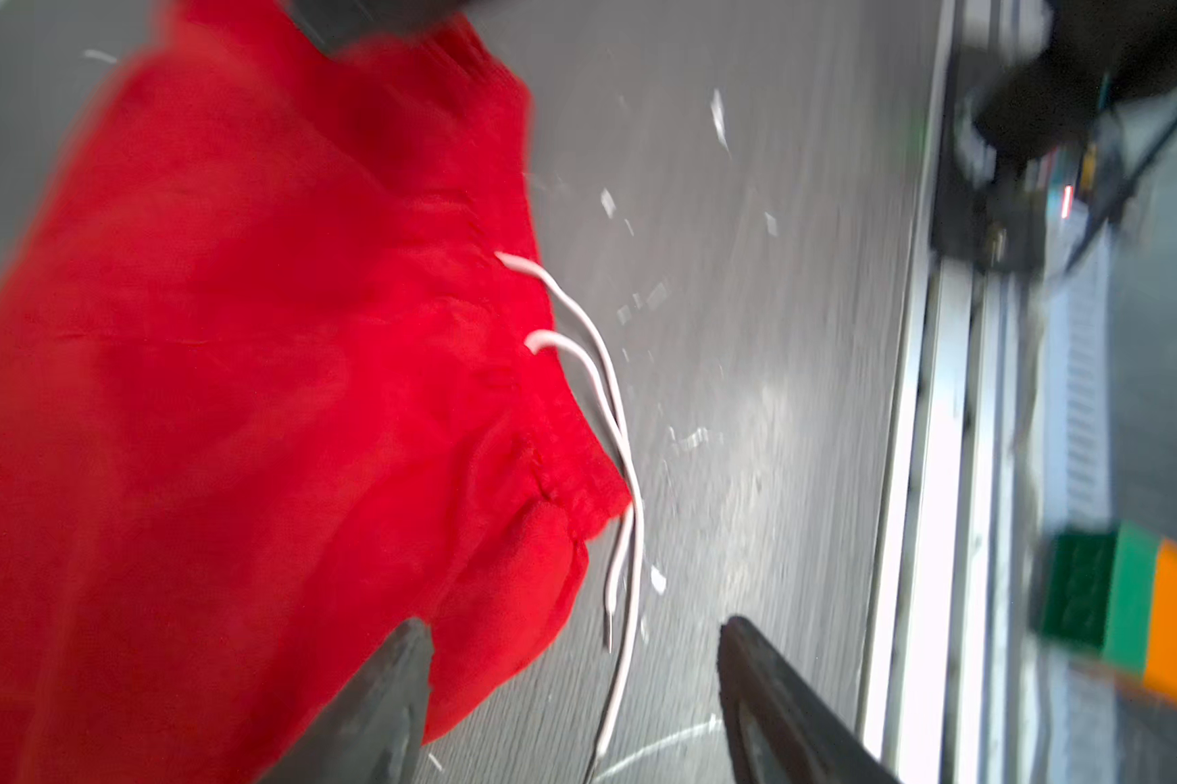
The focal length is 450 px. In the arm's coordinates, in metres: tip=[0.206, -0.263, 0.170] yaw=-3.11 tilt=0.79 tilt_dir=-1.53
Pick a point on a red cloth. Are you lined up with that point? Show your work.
Red cloth: pixel (317, 491)
Going straight down, the gripper lands at: (562, 592)
Gap right in the image ~ -0.129 m
Gap up in the image ~ 0.048 m
Image right, in the arm's axes = (cos(yaw), sin(yaw)) = (cos(-3.11), sin(-3.11)) = (-1.000, -0.032)
Image up, in the arm's axes = (-sin(yaw), cos(yaw)) = (0.032, -1.000)
Move = gap right * image right + gap up * image up = -0.129 * (-1.000, -0.032) + 0.048 * (0.032, -1.000) = (0.131, -0.044) m
New position = tip + move = (0.206, -0.263) + (0.131, -0.044) = (0.337, -0.307) m
Length of the move = sqrt(0.131**2 + (-0.044)**2) = 0.138 m
Lined up (within 0.02 m)? 0.138 >= 0.02, so no
